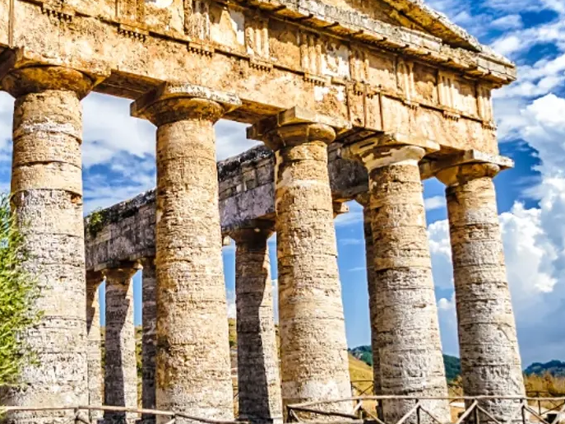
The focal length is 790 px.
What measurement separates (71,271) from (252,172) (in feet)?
27.9

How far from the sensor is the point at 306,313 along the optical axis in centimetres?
1310

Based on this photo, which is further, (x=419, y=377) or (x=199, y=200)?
(x=419, y=377)

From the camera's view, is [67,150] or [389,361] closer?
[67,150]

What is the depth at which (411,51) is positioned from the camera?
1566 centimetres

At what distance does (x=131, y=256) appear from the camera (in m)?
20.2

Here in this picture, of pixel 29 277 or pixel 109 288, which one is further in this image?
pixel 109 288

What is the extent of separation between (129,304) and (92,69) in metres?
11.3

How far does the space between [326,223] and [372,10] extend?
187 inches

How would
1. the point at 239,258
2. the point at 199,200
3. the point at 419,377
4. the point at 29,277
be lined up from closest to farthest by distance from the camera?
the point at 29,277 < the point at 199,200 < the point at 419,377 < the point at 239,258

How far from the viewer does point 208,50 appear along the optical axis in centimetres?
1263

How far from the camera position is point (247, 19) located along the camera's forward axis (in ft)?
43.8

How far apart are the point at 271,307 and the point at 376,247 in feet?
13.5

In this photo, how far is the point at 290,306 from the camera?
13.3 m

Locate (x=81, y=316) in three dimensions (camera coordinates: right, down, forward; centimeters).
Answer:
(-272, 142, 1047)

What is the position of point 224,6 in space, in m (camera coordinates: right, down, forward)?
(-0.96, -3.42, 13.04)

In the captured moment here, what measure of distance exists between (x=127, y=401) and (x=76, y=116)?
11329mm

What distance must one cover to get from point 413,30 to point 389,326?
18.9 feet

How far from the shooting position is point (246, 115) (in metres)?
13.7

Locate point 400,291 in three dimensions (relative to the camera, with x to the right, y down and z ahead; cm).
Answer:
(211, 144, 1467)

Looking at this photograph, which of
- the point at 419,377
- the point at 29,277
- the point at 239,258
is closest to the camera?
the point at 29,277

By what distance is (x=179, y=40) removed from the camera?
1231cm

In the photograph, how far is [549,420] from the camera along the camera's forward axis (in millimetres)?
16923
